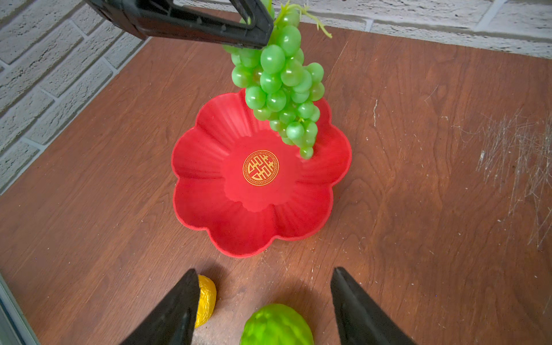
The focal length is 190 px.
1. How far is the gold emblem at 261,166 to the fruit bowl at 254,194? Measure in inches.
Roughly 1.9 in
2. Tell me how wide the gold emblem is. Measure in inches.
Roughly 2.3 in
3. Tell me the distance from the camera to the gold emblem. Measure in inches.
Roughly 12.6 in
